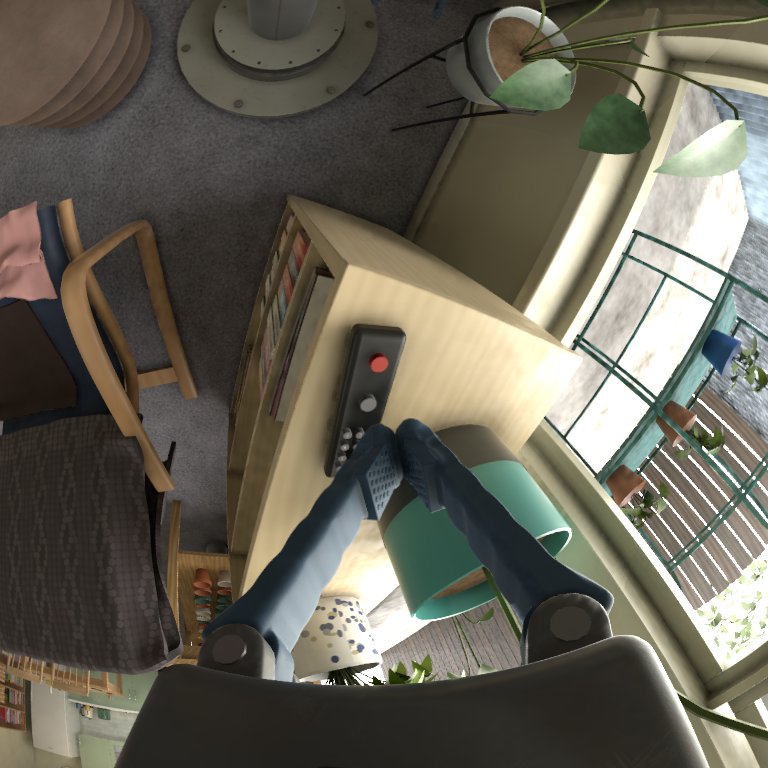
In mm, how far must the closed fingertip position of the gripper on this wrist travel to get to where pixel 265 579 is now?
102

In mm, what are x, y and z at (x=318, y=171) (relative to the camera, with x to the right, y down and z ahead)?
(-187, -606, 835)

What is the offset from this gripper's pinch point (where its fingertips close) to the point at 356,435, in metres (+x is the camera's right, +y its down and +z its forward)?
(-0.033, 0.013, 0.132)

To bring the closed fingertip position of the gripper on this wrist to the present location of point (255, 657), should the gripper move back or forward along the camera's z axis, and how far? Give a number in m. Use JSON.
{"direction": "back", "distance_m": 0.118}

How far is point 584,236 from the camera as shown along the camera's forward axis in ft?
1.58

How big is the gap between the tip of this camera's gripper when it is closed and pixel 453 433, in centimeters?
20.5

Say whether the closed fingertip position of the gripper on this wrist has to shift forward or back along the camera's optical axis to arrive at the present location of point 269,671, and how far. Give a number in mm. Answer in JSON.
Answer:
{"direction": "back", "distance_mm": 118}

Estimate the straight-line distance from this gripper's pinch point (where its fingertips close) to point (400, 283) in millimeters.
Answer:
141

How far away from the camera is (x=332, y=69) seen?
0.63m

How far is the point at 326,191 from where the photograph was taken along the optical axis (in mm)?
878

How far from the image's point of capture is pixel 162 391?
41.73 inches

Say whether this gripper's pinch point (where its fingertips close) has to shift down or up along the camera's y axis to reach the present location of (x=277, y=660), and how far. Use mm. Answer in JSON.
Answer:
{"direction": "down", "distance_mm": 35}

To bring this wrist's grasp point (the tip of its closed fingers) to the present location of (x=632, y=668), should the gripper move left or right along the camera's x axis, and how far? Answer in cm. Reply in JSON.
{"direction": "right", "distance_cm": 3.1}

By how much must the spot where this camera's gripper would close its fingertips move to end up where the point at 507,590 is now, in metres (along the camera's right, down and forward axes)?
(0.027, 0.025, -0.093)

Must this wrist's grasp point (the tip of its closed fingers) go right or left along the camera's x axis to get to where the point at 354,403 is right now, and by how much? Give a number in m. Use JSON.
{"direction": "left", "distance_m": 0.033}

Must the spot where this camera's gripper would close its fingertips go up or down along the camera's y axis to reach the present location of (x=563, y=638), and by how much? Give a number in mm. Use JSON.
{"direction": "down", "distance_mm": 17}

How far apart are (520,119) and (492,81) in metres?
0.40

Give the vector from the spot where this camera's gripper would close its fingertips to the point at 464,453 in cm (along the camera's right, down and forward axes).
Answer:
(7.5, 3.8, 16.7)

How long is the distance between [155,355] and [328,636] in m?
0.99

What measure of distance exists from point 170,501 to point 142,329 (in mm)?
914
